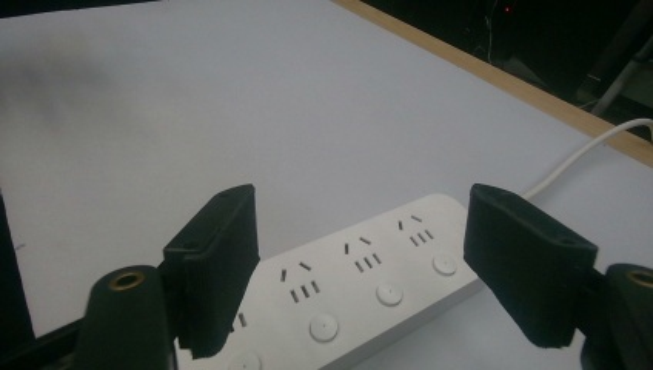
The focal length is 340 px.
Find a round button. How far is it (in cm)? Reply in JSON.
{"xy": [322, 327], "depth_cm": 17.0}
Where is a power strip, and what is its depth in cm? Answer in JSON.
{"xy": [351, 289], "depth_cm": 18.8}
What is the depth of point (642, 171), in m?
0.337
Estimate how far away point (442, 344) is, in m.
0.202
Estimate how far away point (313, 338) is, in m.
0.167
